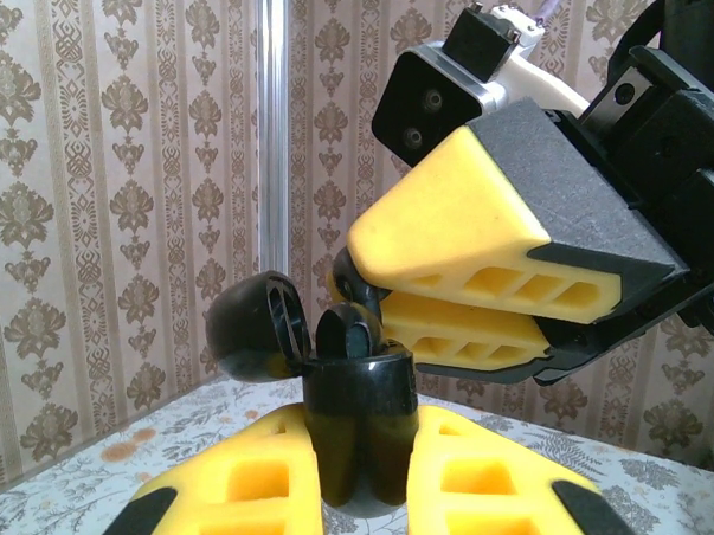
(1) Distance between the metal corner post at (274, 121) and point (666, 453) please
Report lengths in millimetres. Answer in a sentence.
Solution: The distance is about 814 mm.
(2) How far is the metal corner post at (274, 121) from where the picture was taken, in millimetres? Tell me briefly.
Solution: 838 mm, roughly.
(3) Checking: how far is the black charging case at (359, 393) from my camera right now, in millimetres? Tell me briefly.
Solution: Somewhere near 72 mm.
(4) Range to point (60, 243), in millimetres? Answer in a sentence.
Solution: It's about 558 mm away.
(5) Give me the range from the camera to point (666, 453). Report lengths in millimetres. Answer in a sentence.
Solution: It's roughly 649 mm from the lens.
(6) Camera-to-point (635, 359) range, in millimetres? Tell me briefly.
Solution: Roughly 646 mm from the viewpoint.
(7) depth from camera for point (663, 495)
Report lengths in millimetres. Answer in a sentence.
Solution: I'd estimate 528 mm.
